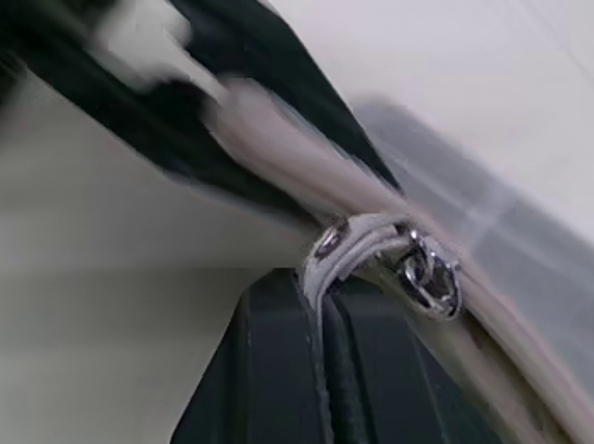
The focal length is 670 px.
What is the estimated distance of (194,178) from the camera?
12.2 cm

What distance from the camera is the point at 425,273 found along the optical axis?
98 millimetres

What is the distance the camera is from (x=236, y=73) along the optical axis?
0.120 meters

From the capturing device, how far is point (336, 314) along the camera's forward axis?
77 mm

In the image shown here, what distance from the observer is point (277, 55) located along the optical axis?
12.1cm

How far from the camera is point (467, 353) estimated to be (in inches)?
4.07

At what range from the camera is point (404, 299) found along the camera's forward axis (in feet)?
0.320

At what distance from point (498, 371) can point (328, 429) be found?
4.9 centimetres

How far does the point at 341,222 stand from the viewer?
0.300 ft

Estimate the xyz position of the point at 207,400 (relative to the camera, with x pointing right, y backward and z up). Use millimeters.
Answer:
(-9, -67, -18)

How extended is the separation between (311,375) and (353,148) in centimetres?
5.0

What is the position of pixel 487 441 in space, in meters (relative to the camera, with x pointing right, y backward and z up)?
(0.018, -0.065, -0.021)

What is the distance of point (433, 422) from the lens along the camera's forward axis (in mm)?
65

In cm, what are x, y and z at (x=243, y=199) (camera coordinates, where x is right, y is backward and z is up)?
(-1.0, -12.1, 0.4)
